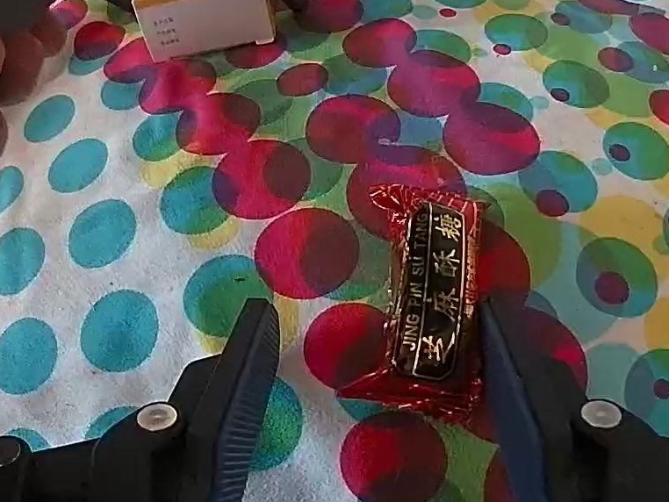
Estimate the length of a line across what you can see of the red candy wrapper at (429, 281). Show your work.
Physical size ~ 5.0 cm
Opposite edges: (411, 409), (442, 191)
Apparent size = sqrt((442 - 411)**2 + (409 - 191)**2) = 220 px
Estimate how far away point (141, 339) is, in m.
0.127
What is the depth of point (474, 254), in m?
0.117
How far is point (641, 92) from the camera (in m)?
0.173
